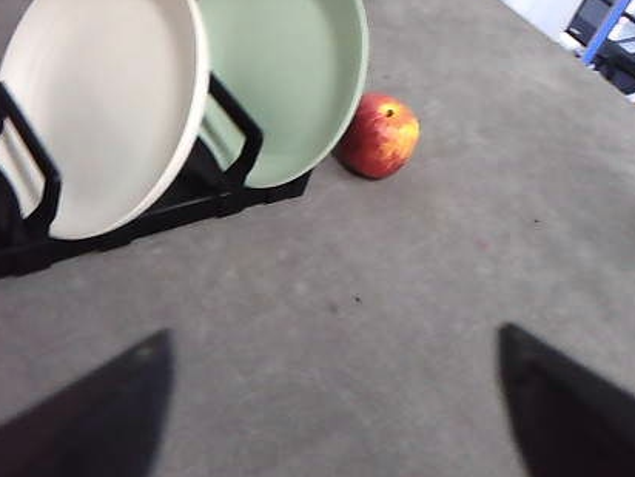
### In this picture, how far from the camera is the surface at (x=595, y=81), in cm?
96.6 cm.

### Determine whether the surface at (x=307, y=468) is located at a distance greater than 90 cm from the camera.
No.

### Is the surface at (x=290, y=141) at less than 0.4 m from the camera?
No.

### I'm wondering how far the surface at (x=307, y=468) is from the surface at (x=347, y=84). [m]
approx 0.270 m

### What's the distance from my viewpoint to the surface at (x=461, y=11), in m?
Depth: 0.990 m.

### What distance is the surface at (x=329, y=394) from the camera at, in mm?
479 mm or so.

